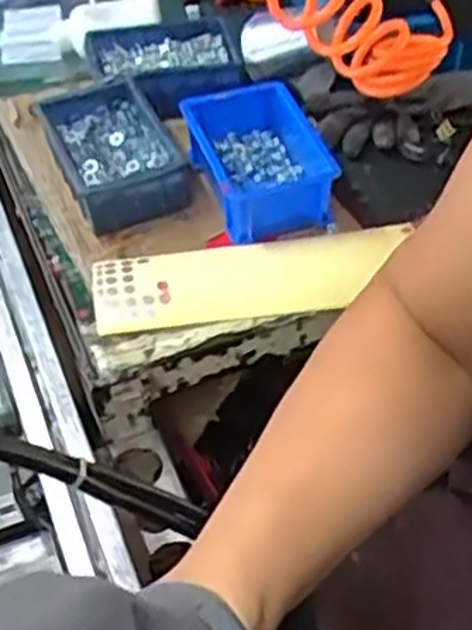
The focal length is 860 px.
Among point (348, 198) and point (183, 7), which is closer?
point (348, 198)

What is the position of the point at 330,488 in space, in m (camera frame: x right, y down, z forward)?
(0.039, 0.071, 0.346)

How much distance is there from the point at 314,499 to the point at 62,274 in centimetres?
43.2

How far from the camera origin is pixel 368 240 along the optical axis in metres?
0.723

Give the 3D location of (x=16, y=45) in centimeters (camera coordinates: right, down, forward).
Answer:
(-23.0, -28.1, 95.9)

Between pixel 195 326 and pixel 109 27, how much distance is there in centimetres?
38.3

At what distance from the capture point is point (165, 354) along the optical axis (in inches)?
25.74

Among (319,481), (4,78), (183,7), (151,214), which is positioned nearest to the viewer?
(319,481)

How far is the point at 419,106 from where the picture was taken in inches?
32.88

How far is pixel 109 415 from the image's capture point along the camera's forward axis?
2.150 ft

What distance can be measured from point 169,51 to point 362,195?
25.5 cm

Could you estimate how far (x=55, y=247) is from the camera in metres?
0.747

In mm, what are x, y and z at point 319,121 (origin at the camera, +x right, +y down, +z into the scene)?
(79, -179, 824)

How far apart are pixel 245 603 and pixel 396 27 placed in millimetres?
584

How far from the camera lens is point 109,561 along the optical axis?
565 millimetres

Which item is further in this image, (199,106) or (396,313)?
(199,106)

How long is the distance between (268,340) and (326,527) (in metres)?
0.346

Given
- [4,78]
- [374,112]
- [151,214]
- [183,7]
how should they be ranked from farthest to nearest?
[183,7]
[4,78]
[374,112]
[151,214]

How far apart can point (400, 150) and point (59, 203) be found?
0.318 meters

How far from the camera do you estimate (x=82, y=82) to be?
0.924 metres

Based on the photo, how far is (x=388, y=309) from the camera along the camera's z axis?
1.236ft

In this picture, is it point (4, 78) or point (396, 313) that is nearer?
point (396, 313)

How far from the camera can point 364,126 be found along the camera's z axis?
32.63 inches
